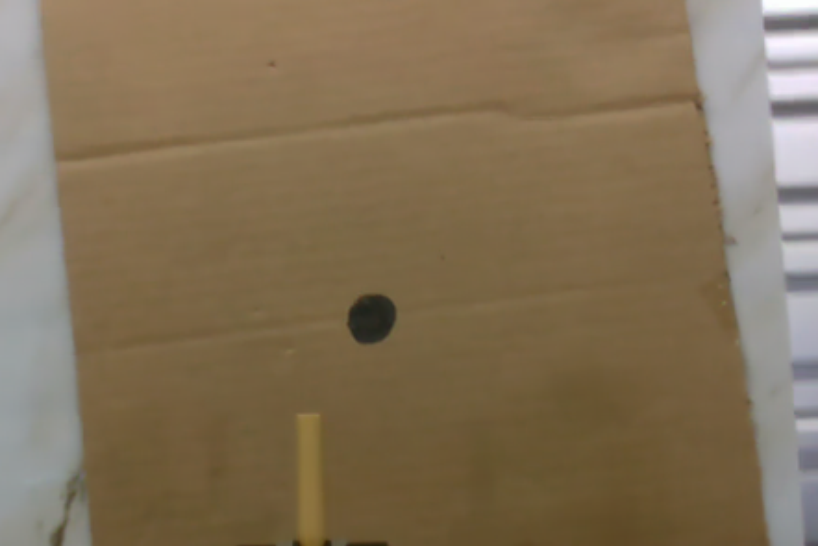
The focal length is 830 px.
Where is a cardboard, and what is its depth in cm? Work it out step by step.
Location: (433, 154)
Opposite edges: (74, 333), (735, 333)
Span in the image = 735 - 74 = 661 px
Actual span ≈ 29.0 cm
Distance = focal length × actual span / span in the image = 830 × 29.0 / 661 = 36.4 cm
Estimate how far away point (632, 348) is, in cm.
36.4
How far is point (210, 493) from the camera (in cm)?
36.6
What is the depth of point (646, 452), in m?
0.361
